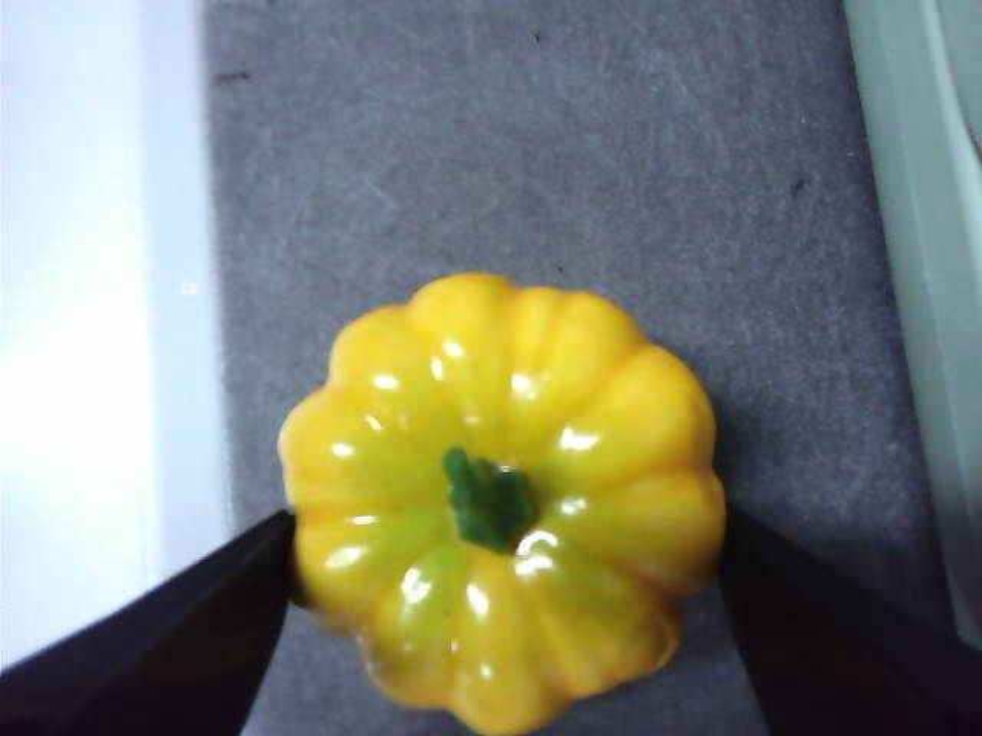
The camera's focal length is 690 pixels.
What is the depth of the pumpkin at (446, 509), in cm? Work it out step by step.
Physical size ≈ 6.5 cm
Edge pixels: (298, 530), (712, 473)
Size in pixels = √((712 - 298)² + (530 - 473)²) = 418 px
Depth = focal length · physical size / size in pixels = 690 · 6.5 / 418 = 10.7 cm
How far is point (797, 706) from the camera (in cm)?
9.3
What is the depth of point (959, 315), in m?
0.111
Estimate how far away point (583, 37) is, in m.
0.171
